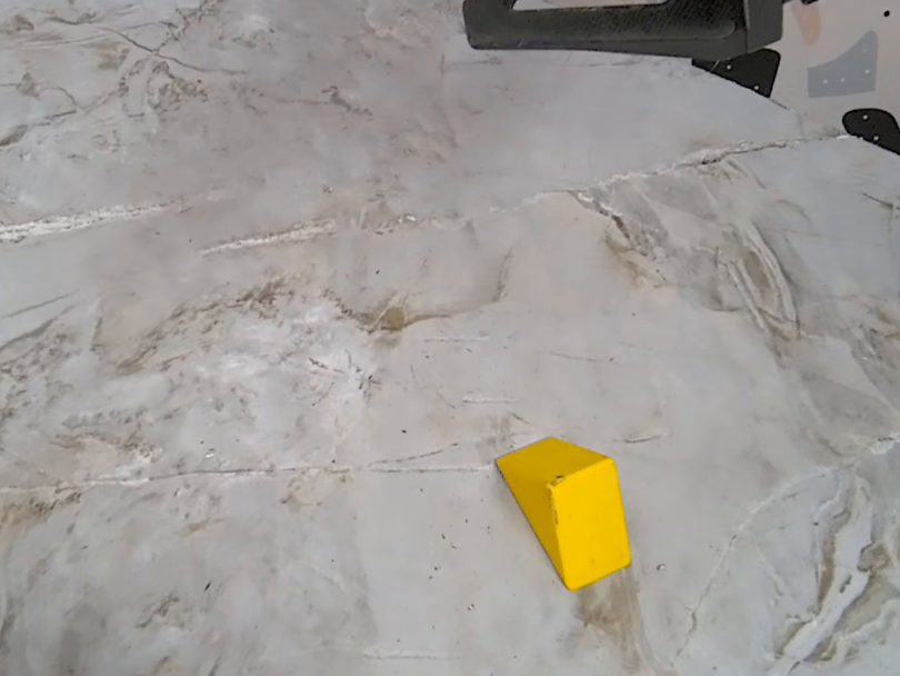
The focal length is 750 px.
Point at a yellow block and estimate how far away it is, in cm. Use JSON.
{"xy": [562, 480], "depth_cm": 27.5}
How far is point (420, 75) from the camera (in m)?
0.446
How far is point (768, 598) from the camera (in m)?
0.286
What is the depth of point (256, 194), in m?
0.389
